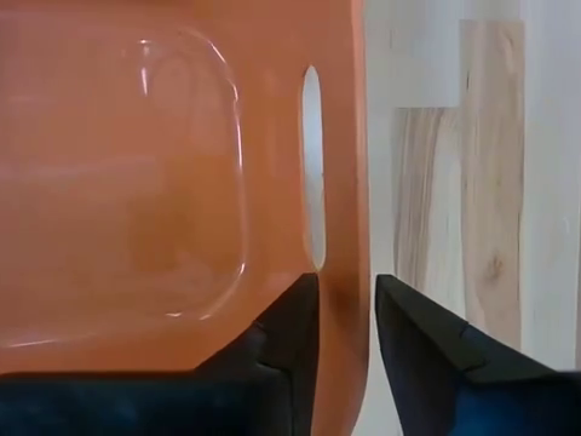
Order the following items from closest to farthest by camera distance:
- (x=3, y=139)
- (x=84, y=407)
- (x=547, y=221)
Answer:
(x=84, y=407)
(x=3, y=139)
(x=547, y=221)

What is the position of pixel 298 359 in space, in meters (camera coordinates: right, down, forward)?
(0.001, 0.023, 0.063)

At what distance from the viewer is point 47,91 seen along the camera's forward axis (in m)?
0.181

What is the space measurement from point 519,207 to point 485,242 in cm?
3.1

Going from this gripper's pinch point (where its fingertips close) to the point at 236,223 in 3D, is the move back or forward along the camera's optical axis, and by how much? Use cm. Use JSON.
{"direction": "forward", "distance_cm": 9.5}

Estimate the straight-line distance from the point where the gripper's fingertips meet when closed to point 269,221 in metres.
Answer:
0.100

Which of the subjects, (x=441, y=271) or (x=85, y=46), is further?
(x=441, y=271)

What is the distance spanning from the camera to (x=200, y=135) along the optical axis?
7.70 inches

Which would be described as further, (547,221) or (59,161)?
(547,221)

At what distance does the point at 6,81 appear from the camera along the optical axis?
0.178 meters

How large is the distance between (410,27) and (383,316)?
179mm

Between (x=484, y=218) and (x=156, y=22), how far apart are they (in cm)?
20.6

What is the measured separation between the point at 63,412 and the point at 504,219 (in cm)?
24.7

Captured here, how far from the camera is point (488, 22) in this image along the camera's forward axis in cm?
21.7

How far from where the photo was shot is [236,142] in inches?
7.83

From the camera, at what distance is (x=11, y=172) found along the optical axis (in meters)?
0.181

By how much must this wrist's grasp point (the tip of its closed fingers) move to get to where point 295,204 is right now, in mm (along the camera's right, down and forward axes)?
(-13, -27, 92)

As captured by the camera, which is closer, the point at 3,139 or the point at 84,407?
the point at 84,407

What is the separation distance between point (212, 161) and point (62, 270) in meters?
0.087

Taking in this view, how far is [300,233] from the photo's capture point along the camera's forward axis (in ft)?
0.662

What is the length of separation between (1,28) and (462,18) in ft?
0.743

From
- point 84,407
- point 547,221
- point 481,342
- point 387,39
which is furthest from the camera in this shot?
point 547,221

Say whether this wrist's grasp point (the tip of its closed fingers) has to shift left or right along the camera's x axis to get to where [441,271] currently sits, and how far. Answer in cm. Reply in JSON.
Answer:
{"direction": "right", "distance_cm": 7.3}

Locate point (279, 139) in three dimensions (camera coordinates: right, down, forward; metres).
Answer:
(-0.005, -0.039, 0.196)

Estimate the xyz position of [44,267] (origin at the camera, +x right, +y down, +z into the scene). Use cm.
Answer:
(-11.4, 2.3, 18.8)

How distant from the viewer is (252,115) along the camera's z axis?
19.6 cm

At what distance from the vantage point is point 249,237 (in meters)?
0.205
